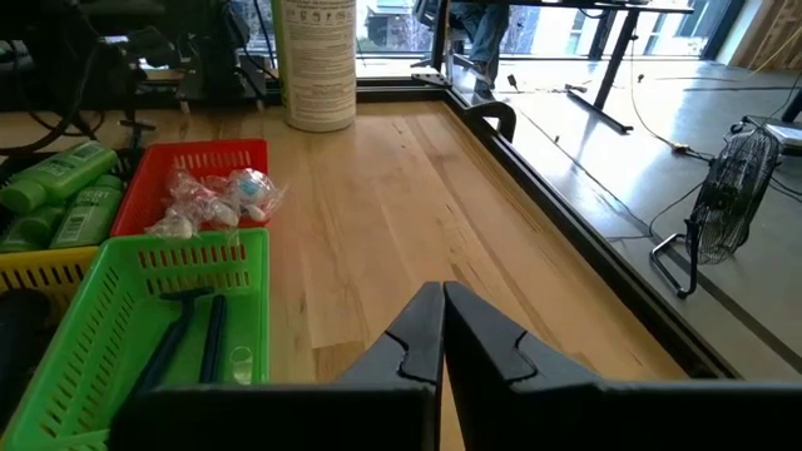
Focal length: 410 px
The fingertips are 17.8 cm off the table.
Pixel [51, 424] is 3.9 cm above the table.
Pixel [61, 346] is 5.6 cm above the table.
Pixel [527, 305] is 0.0 cm above the table.
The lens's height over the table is 25.8 cm.
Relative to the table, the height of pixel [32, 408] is 5.5 cm.
